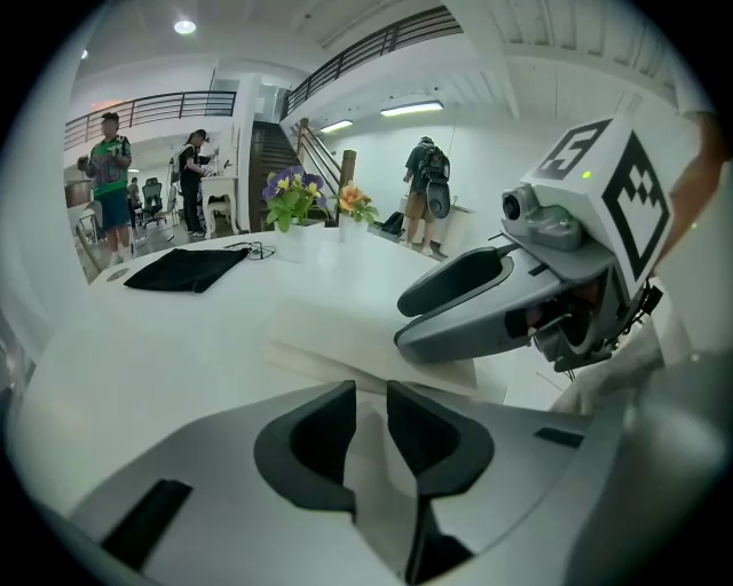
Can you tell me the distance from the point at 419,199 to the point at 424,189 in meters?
0.152

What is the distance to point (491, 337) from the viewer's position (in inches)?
3.02

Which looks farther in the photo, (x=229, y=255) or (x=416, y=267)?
(x=416, y=267)

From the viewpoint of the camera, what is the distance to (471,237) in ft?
7.884

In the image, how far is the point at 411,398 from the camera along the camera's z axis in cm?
7.6

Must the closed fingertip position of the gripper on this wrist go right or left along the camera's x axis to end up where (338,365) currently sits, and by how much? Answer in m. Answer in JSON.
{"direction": "left", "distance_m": 0.034}

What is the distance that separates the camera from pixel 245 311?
0.566 ft

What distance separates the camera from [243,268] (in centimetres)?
25.1

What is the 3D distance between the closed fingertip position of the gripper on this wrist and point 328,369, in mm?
53

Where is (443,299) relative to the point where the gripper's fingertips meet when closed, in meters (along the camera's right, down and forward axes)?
(0.061, -0.051, 0.042)

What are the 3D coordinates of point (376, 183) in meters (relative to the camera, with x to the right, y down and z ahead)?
(0.148, -2.366, 3.248)

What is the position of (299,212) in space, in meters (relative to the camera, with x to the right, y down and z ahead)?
(-0.103, -0.125, 0.231)

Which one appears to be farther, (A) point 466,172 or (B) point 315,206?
(A) point 466,172

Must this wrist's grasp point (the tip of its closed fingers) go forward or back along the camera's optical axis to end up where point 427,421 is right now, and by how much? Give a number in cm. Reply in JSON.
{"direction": "back", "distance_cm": 5.0}

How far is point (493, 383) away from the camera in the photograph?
143mm

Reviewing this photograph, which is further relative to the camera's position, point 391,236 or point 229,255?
point 391,236

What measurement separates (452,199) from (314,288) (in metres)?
3.006

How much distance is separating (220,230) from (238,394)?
3015mm

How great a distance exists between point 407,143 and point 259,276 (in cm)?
370.9

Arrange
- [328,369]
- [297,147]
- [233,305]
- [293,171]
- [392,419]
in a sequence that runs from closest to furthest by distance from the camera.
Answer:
[392,419]
[328,369]
[233,305]
[293,171]
[297,147]

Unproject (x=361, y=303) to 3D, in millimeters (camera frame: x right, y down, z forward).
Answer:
(-10, 10, 223)

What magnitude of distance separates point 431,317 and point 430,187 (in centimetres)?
214.8

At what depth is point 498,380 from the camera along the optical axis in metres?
0.146

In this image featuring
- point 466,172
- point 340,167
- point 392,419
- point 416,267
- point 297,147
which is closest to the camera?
point 392,419

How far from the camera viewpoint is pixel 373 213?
408 millimetres

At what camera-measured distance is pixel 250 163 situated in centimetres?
150.4

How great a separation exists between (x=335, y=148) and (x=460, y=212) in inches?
147.22
